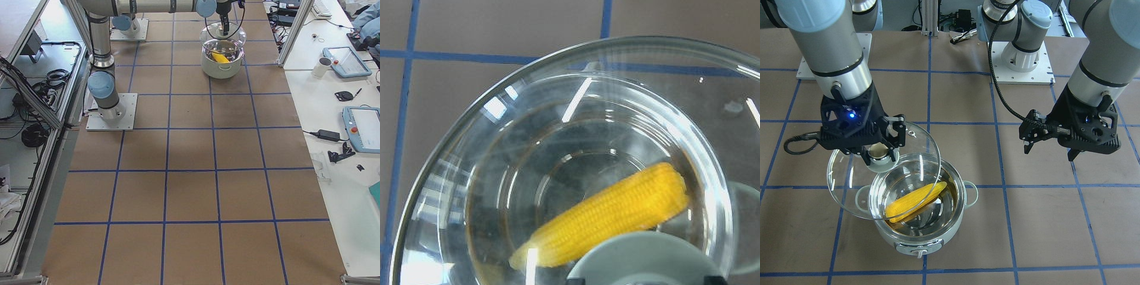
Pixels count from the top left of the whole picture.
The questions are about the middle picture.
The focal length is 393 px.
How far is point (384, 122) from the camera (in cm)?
48.6
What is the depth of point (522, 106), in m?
0.225
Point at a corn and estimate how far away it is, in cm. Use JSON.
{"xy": [613, 213], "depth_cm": 31.4}
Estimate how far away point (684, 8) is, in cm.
45.2
